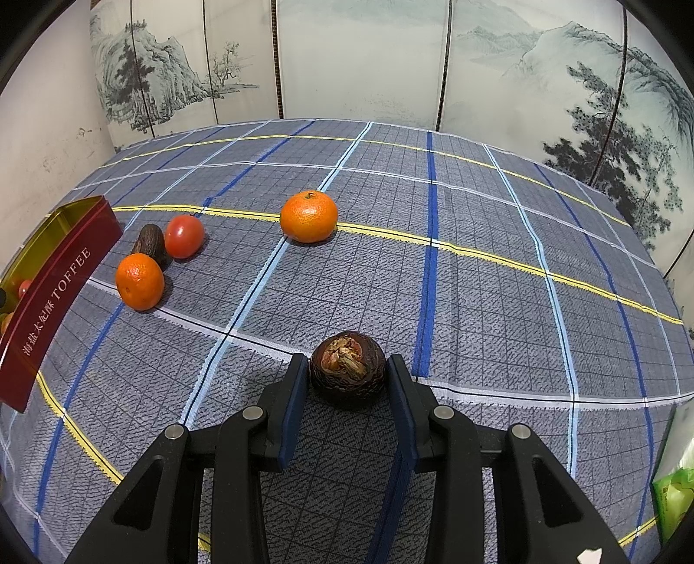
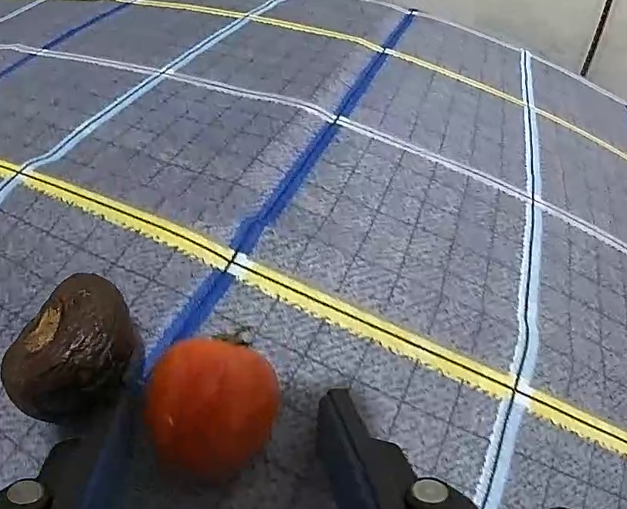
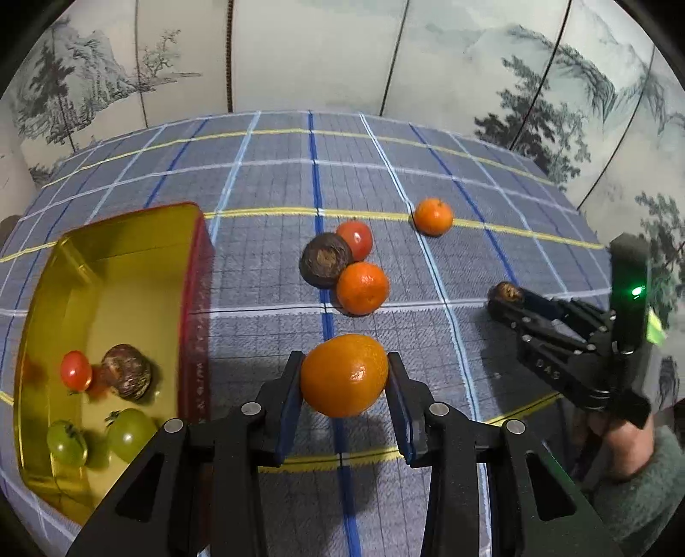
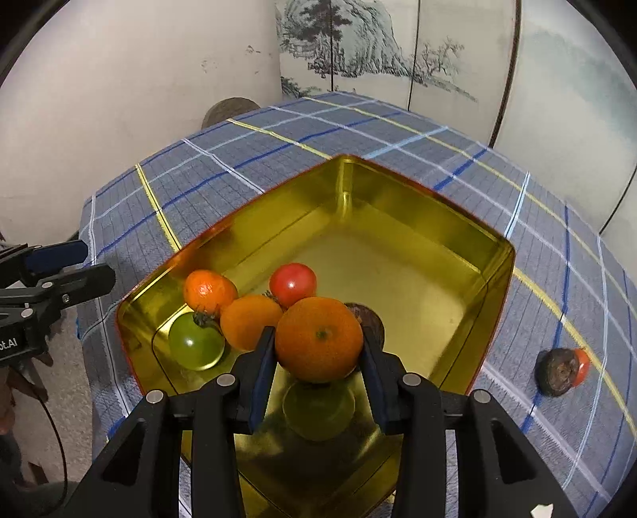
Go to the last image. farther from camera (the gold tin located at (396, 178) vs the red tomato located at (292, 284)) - the gold tin
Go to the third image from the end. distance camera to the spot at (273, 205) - 18.0 cm
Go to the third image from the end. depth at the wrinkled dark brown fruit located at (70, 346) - 9.7 cm
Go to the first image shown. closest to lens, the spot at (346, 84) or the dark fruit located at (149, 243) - the dark fruit located at (149, 243)
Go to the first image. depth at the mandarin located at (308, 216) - 16.7 cm
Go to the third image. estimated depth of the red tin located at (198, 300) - 15.4 cm
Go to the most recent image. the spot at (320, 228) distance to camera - 21.7 cm
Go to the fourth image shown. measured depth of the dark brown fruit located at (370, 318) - 14.2 cm
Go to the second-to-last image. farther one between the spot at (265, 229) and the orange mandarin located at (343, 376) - the spot at (265, 229)
